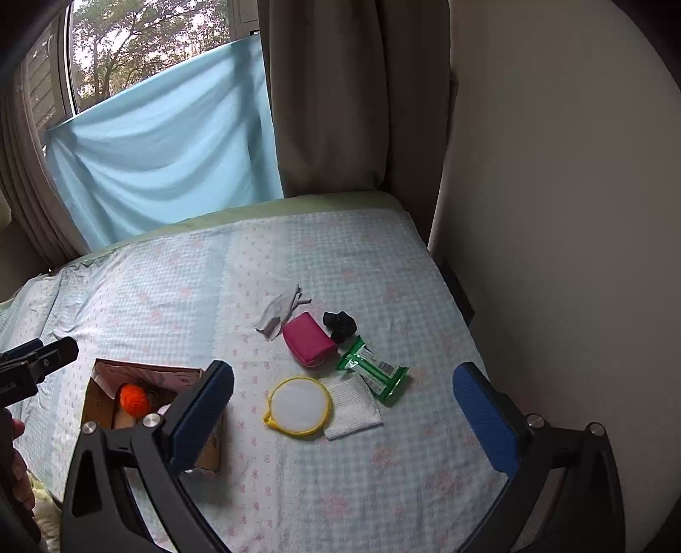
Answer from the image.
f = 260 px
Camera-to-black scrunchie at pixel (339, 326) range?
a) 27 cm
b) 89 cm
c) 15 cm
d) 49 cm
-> d
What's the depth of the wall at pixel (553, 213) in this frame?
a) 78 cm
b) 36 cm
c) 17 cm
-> b
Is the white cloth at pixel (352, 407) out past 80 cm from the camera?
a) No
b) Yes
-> a
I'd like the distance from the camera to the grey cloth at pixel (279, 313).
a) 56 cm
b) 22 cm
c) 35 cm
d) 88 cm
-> a
